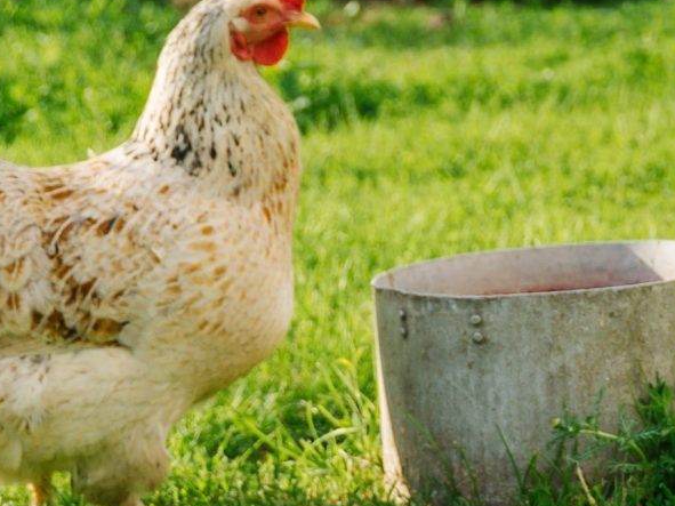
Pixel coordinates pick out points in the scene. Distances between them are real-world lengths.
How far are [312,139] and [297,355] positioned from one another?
7.41 ft

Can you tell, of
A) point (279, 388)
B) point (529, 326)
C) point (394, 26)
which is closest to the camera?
point (529, 326)

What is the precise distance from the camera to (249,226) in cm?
338

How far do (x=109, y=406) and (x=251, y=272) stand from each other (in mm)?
422

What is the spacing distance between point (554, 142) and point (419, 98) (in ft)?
3.23

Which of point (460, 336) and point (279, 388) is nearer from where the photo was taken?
point (460, 336)

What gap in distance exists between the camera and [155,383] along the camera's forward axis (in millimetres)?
3329

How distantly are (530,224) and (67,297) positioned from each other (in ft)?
6.34

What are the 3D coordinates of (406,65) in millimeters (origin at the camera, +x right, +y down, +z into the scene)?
(326, -892, 7287)

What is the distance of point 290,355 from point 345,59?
3.47 metres

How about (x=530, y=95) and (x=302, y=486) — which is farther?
(x=530, y=95)

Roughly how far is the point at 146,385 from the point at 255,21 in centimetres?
85

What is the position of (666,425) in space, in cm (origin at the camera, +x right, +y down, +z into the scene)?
(70, 37, 334)

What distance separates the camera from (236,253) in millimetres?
3320

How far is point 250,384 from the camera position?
4087 millimetres

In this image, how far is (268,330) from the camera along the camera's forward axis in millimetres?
3395

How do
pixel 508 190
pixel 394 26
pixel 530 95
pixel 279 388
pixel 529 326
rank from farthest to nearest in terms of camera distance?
pixel 394 26 → pixel 530 95 → pixel 508 190 → pixel 279 388 → pixel 529 326

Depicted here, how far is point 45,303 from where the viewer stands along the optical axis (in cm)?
331

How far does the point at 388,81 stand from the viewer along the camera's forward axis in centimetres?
684

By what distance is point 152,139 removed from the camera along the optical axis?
11.4 ft

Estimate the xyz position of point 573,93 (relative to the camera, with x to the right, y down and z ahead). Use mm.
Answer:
(1032, -701, 6753)

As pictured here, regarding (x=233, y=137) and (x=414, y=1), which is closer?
(x=233, y=137)

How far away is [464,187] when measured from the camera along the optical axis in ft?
18.0
